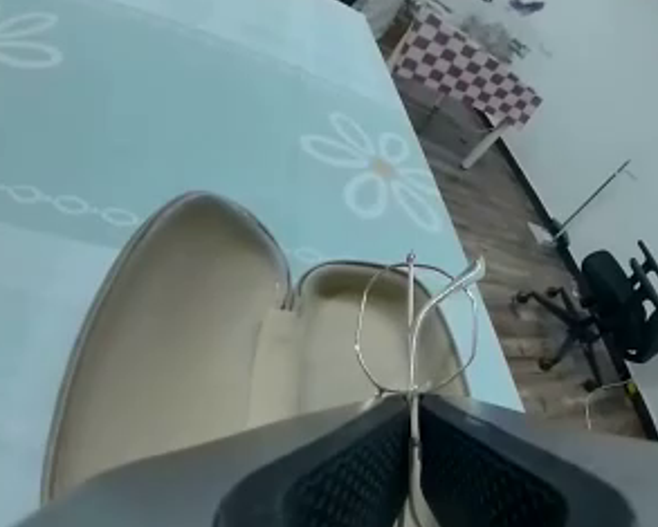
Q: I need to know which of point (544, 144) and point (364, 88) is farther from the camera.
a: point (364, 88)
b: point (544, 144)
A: b: point (544, 144)
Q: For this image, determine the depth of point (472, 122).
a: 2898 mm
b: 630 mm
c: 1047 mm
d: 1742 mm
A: a: 2898 mm
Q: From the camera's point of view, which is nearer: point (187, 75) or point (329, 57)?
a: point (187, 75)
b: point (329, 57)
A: a: point (187, 75)
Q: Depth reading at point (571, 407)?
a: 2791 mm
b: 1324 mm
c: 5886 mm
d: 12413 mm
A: b: 1324 mm
